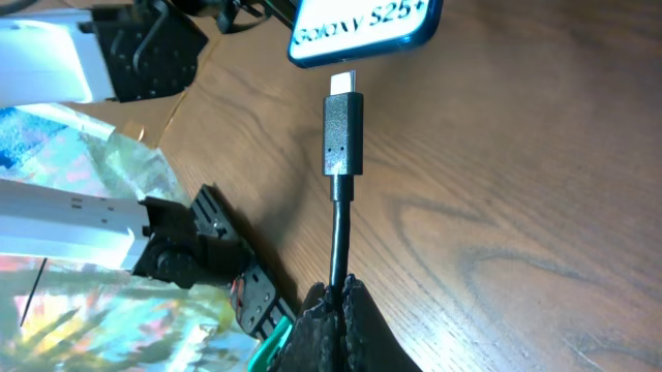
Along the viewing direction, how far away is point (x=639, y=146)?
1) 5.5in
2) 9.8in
2

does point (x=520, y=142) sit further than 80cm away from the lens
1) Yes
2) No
2

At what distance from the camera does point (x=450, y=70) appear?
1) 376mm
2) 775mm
1

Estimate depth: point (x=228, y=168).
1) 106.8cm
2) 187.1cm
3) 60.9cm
3

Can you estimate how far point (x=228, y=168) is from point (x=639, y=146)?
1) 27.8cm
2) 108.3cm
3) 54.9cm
3

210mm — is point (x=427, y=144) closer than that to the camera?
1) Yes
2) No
2

